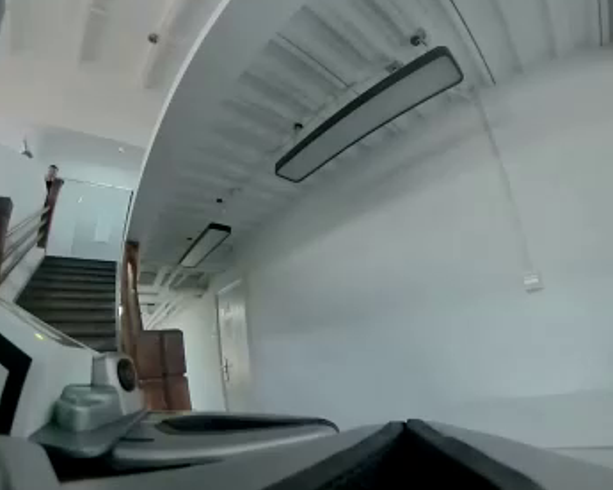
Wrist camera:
<question>How long would a straight line from point <425, 142> to point <569, 192> be? Measure in m. Answer in a sentence.</question>
<answer>The actual distance between point <425, 142> and point <569, 192> is close to 0.92 m.</answer>
<question>How long would a straight line from point <480, 190> to point <372, 84> be? Measure in m. Answer in a sentence.</question>
<answer>The actual distance between point <480, 190> and point <372, 84> is close to 0.86 m.</answer>
<question>How long would a straight line from point <372, 213> to point <544, 165> be? Measure in m. Answer in a sentence.</question>
<answer>The actual distance between point <372, 213> and point <544, 165> is close to 1.10 m.</answer>
<question>More than 0.6 m between the camera and point <544, 165>? Answer yes or no.</question>
<answer>Yes.</answer>
<question>Depth of point <324, 412> from the viewer? Measure in m. Answer in a sentence.</question>
<answer>Along the camera's viewing axis, point <324, 412> is 1.93 m out.</answer>
